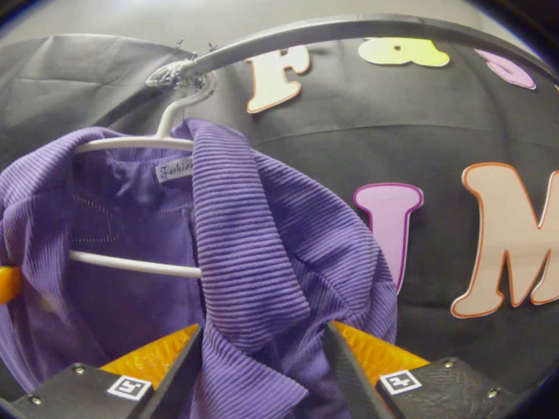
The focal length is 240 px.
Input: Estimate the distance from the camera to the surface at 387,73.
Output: 42.2 centimeters
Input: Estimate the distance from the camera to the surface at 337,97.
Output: 47.5 centimeters
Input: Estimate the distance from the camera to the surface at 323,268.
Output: 15.5 centimeters
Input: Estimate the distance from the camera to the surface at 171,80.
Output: 15.5 centimeters
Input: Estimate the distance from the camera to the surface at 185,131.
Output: 16.1 centimeters
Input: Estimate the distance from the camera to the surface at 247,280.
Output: 11.0 centimeters
